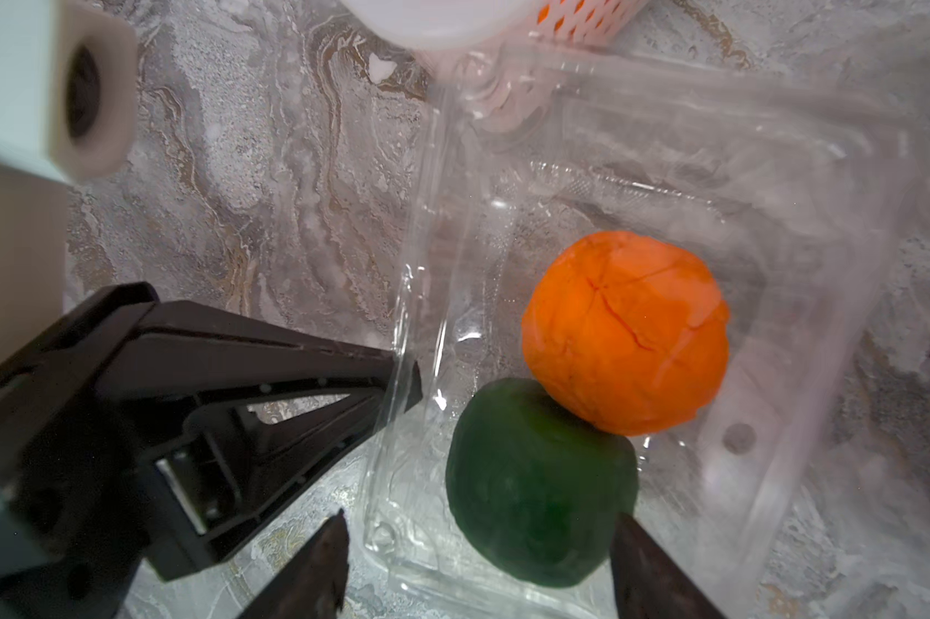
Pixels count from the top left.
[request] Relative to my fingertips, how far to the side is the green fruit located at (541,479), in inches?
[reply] right by 0.8 in
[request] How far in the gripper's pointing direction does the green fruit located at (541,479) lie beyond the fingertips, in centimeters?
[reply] roughly 2.4 cm
